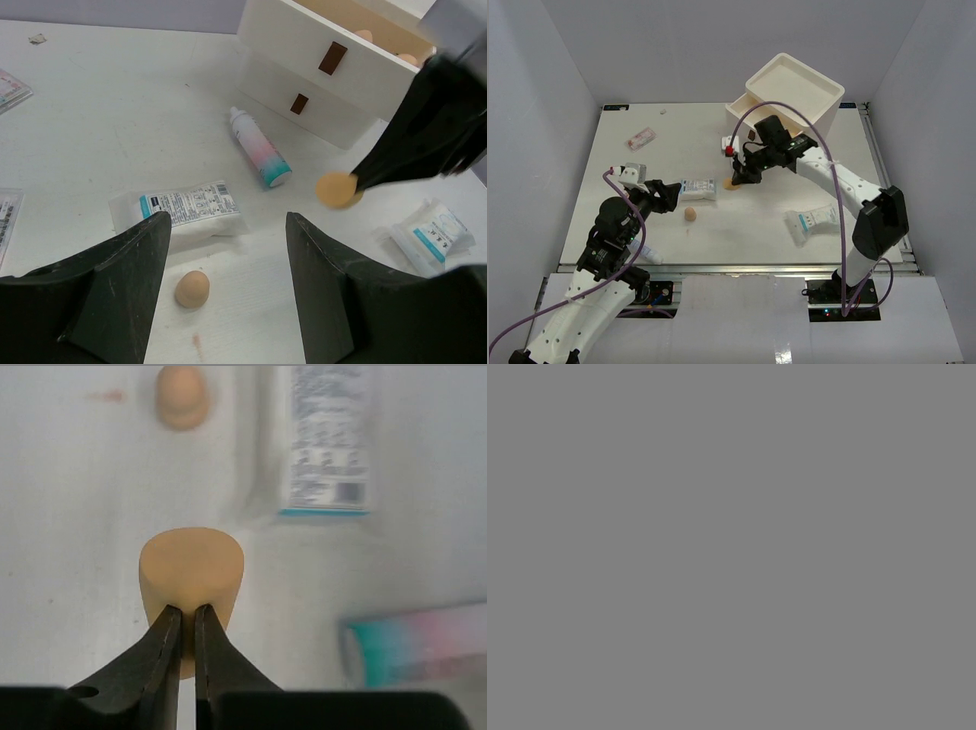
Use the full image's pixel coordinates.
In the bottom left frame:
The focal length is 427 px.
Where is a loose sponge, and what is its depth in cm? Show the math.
Position in the image: (183, 392)
Opposite edges: (156, 395), (210, 395)
Size in the image = 210 − 156 = 54 px
Real size ≈ 3.8 cm
Distance from the camera = focal length × real size / size in the image = 427 × 3.8 / 54 = 30.0 cm
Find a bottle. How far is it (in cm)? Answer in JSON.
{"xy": [452, 638], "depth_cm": 26.7}
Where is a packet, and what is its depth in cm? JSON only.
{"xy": [327, 421], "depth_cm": 27.2}
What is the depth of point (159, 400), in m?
0.294
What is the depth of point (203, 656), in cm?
9.6
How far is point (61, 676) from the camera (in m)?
0.315
